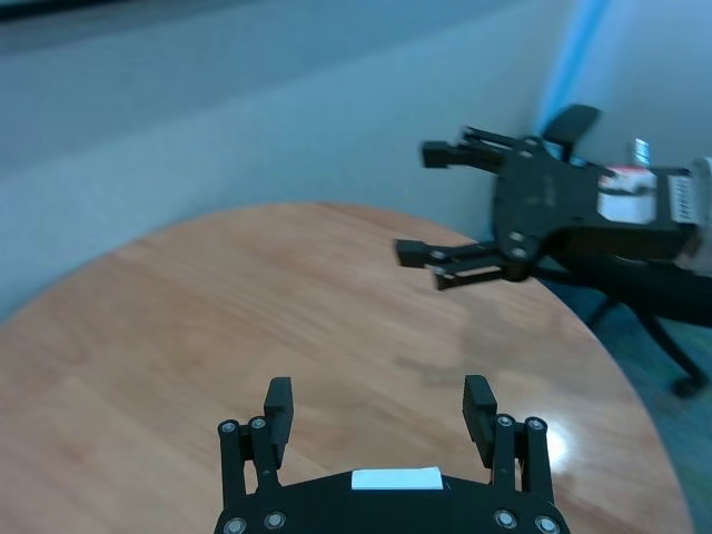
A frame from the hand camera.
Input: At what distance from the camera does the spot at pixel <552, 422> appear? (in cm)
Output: Roughly 34.7 cm from the viewpoint.
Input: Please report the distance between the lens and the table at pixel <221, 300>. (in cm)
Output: Close to 44.2 cm.
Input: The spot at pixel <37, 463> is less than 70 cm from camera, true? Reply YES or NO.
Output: YES.
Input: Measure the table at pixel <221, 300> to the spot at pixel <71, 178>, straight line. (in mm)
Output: approx 191 mm
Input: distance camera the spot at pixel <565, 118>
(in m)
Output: Looks like 1.131 m.
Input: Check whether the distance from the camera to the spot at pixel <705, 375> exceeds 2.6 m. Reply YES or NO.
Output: NO.
